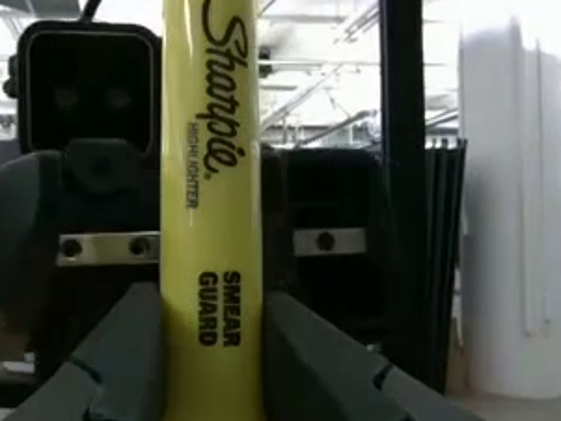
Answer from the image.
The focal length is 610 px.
1. When you look at this picture and think about how far things are from the camera, which would you say is nearer, the yellow highlighter at pixel (x=209, y=149) or the spot at (x=552, y=27)? Answer in a sentence.
The yellow highlighter at pixel (x=209, y=149) is nearer.
2. Figure out whether the spot at (x=306, y=315) or the spot at (x=498, y=0) is nearer the camera. Answer in a sentence.
The spot at (x=306, y=315) is closer to the camera.
3. Does the spot at (x=103, y=272) lie farther from the camera than the spot at (x=340, y=53)?
no
4. The spot at (x=194, y=183) is how far from the camera? Tell me briefly.
Roughly 0.098m from the viewpoint.
5. Checking: how far is the spot at (x=552, y=27) from the yellow highlighter at pixel (x=209, y=149)? Tell me briefly.
Best guess: 4.449m.
